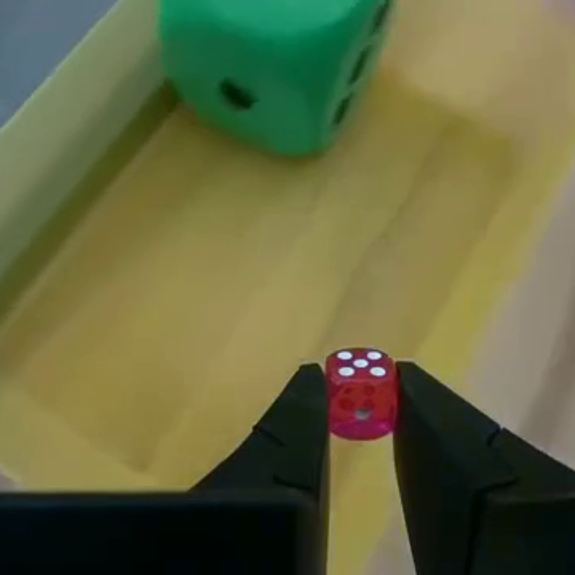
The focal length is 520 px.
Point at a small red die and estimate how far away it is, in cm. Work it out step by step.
Pixel: (363, 377)
Edges: (360, 349), (365, 438)
Apparent span = √((365 − 360)² + (438 − 349)²) = 89 px
Actual span ≈ 1.7 cm
Distance = focal length × actual span ÷ apparent span = 520 × 1.7 ÷ 89 = 9.9 cm
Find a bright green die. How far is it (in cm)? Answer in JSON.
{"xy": [267, 58], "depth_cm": 19.2}
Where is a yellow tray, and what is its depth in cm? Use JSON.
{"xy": [93, 310], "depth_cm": 23.8}
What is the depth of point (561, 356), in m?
0.24
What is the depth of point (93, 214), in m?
0.25
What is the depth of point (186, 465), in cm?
22.1
